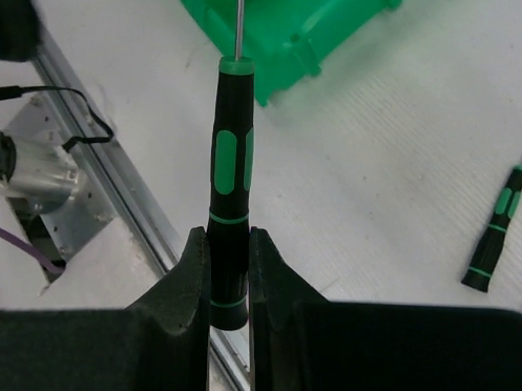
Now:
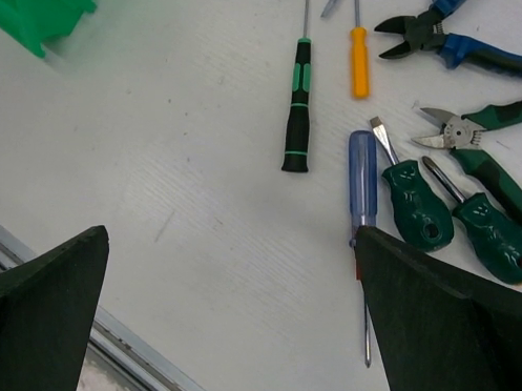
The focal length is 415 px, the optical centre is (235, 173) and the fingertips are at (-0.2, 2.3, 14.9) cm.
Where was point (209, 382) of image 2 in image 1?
out of view
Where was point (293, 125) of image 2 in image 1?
[486, 246]
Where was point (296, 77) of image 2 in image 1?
[503, 201]
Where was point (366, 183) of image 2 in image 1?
out of view
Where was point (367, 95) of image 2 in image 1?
out of view
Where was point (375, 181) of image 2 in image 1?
out of view
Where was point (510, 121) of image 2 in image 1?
out of view
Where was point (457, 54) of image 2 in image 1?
out of view
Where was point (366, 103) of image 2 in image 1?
out of view
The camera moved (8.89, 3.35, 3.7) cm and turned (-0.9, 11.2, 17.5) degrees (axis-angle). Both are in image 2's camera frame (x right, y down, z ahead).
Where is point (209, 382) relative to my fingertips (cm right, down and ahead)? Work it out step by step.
Same point in image 1: out of view, so can't triangulate
Estimated depth ≈ 31.6 cm
Right of the camera ≈ -2.0 cm
Down from the camera ≈ 16.1 cm
Offset = (right, down, depth) - fingertips = (-2.0, 16.1, 31.6) - (-0.2, 2.3, 14.9) = (-1.8, 13.8, 16.7) cm
Between the fingers? no
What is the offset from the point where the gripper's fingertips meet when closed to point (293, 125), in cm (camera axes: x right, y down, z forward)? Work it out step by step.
Same point in image 1: (486, 246)
Lens distortion: small
With the camera's turn undone = (486, 246) rotated by (0.9, -11.2, -17.5) degrees = (395, 173)
Shift in x = 395 - 293 = 102 px
Pixels from centre = 395 - 235 = 160 px
Depth = (focal length × move right - pixels from centre × move ahead) / shift = (415 × 8.89 - 160 × 3.7) / 102 = (3689.35 - 592) / 102 = 3097.35 / 102 = 30.4 cm
Right of the camera = (x - centre x) × depth / focal length = (293 - 235) × 30.4 / 415 = 4.2 cm
Down from the camera = (y - centre y) × depth / focal length = (125 - 173) × 30.4 / 415 = -3.5 cm
Offset = (right, down, depth) - fingertips = (4.2, -3.5, 30.4) - (-0.2, 2.3, 14.9) = (4.4, -5.8, 15.5) cm
Between the fingers? no
